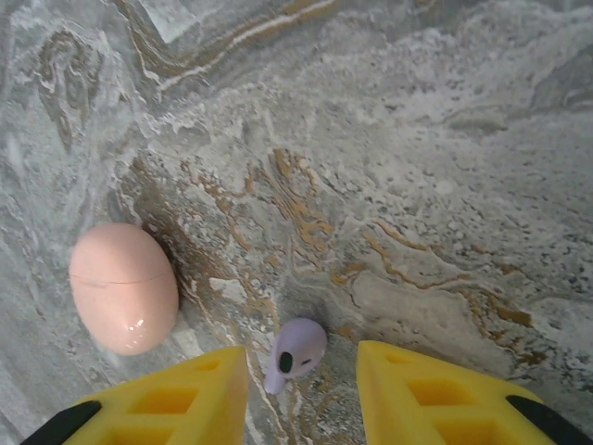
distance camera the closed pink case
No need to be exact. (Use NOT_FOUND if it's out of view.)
12 cm
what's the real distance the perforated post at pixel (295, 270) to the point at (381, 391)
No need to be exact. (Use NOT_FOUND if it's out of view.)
NOT_FOUND
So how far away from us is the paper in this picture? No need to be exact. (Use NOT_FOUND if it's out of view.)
NOT_FOUND
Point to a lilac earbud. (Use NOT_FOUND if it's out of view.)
(296, 352)
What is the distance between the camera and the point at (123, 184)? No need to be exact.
14 cm
